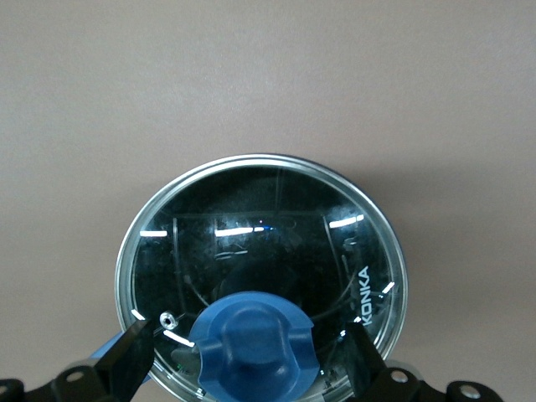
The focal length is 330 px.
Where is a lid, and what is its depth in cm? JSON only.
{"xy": [276, 225], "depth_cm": 18.6}
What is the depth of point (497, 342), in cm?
29.2
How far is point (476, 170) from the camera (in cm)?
25.8
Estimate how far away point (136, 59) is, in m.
0.25
